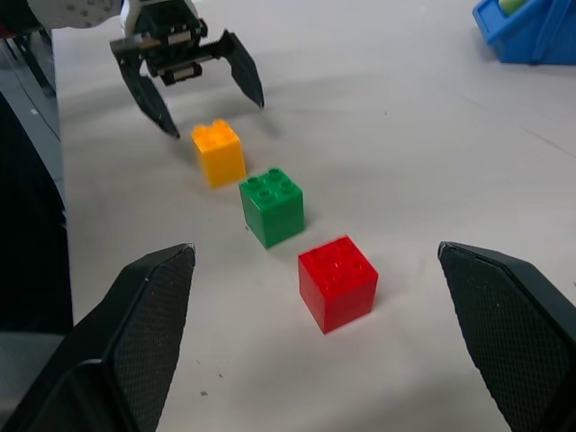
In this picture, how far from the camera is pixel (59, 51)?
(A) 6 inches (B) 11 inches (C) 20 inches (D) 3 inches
C
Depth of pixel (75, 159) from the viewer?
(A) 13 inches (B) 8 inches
A
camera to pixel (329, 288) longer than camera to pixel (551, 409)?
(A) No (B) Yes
B
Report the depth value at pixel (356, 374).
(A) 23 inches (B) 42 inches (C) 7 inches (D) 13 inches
C
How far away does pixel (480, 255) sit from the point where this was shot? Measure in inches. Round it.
3 inches
